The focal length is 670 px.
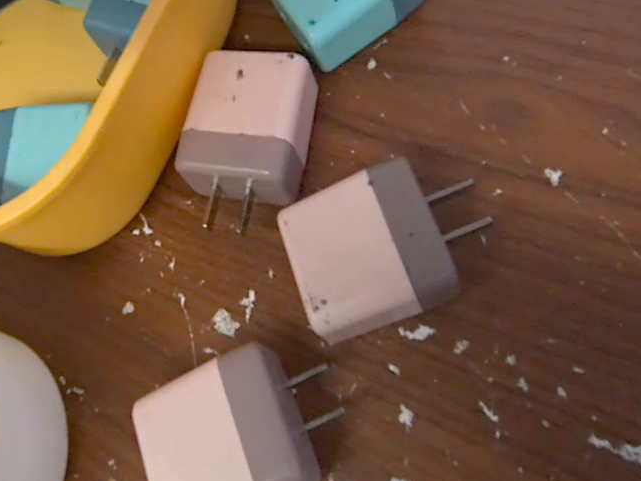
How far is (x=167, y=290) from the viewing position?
0.835 ft

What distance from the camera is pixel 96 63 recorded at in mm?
288

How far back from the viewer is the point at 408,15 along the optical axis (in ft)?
0.898

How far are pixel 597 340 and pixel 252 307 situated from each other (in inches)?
4.29

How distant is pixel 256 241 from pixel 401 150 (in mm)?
62

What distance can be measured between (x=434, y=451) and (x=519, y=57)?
0.441 feet

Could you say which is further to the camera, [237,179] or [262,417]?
[237,179]

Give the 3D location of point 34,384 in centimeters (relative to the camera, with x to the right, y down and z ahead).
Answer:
(-9.5, 4.5, 21.6)

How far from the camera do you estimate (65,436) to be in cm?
23.5

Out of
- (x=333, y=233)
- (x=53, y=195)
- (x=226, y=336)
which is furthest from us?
(x=226, y=336)

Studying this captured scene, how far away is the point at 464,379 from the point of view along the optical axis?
228 millimetres

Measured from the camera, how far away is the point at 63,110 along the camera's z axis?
0.251m

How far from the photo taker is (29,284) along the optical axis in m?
0.265

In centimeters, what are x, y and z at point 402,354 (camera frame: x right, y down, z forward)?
(2.5, 3.4, 23.3)

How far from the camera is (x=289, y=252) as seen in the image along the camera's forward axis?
0.733 ft

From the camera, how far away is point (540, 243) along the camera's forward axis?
0.237m

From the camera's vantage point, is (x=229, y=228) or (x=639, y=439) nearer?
(x=639, y=439)

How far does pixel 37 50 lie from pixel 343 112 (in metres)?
0.152

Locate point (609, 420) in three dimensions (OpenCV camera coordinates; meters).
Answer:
(0.081, 0.047, 0.217)

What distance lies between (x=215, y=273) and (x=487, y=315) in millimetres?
95

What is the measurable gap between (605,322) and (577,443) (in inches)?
1.38

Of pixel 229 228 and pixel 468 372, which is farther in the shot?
pixel 229 228

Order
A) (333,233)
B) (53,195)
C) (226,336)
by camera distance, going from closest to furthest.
(53,195) → (333,233) → (226,336)
